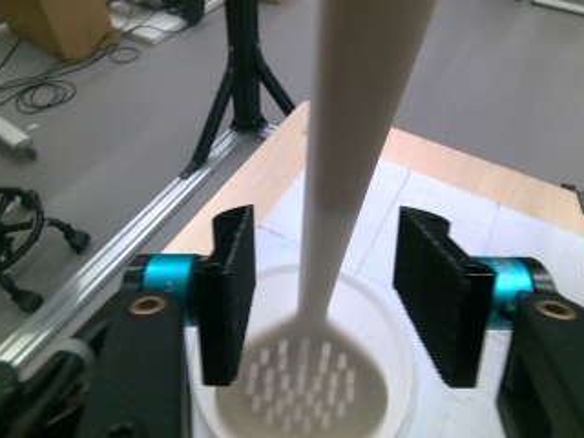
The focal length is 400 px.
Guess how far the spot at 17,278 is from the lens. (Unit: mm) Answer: 1115 mm.
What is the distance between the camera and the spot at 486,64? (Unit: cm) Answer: 200.5 cm.
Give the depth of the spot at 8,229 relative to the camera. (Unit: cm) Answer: 108.0 cm.
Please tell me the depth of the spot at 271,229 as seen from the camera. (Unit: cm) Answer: 49.2 cm.
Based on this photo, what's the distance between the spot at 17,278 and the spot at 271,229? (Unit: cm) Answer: 99.8 cm.
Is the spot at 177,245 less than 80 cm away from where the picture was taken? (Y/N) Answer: Y.
